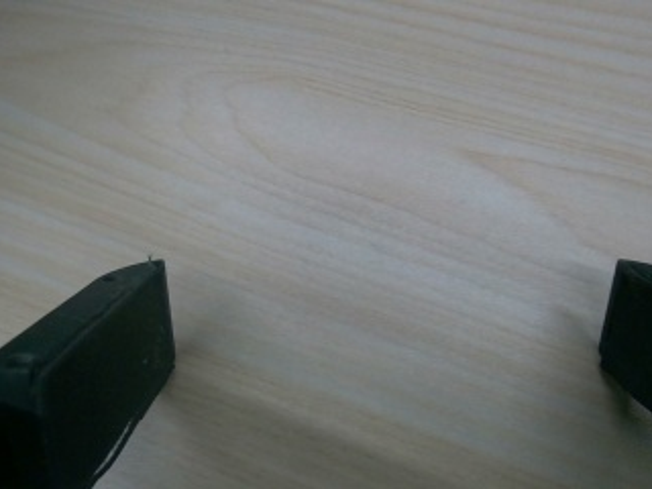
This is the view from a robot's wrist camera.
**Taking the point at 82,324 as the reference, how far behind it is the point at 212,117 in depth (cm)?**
6.5 centimetres

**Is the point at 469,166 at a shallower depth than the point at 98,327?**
No

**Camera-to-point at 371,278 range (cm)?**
10.5 centimetres

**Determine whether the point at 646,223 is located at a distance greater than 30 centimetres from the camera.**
No

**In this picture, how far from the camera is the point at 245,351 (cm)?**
10.0 centimetres

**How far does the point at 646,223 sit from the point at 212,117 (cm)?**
11.8 centimetres

